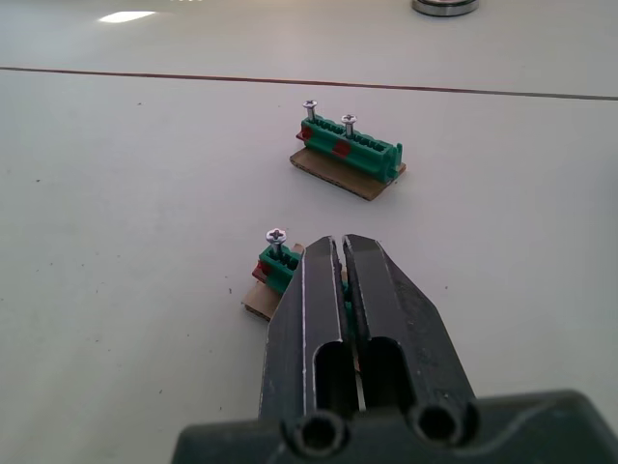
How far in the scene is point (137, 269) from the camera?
0.471 feet

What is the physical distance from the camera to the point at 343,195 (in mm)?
164

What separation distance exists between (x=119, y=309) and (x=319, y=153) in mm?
108

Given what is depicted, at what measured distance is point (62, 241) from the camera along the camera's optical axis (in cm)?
15.8

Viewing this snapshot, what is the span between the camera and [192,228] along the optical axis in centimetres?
15.5

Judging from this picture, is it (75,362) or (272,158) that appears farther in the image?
(272,158)

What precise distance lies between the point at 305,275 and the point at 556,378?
8.6 cm

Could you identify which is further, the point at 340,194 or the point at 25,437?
the point at 340,194

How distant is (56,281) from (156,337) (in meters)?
0.054

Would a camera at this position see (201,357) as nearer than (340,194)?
Yes

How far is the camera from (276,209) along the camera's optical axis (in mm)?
161

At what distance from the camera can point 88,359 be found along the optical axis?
0.398ft

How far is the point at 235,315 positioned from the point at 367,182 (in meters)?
0.080

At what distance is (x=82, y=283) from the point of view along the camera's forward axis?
0.143 meters

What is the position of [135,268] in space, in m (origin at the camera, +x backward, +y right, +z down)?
(-0.144, -0.066, 0.015)

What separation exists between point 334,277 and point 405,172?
0.350 ft

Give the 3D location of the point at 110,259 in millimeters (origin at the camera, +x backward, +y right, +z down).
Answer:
(-149, -78, 12)

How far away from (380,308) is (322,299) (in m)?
0.011

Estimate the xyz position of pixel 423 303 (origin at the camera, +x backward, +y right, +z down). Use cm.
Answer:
(-7.1, 2.2, 1.4)

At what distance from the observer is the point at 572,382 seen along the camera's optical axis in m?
0.107

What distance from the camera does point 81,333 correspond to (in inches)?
5.05
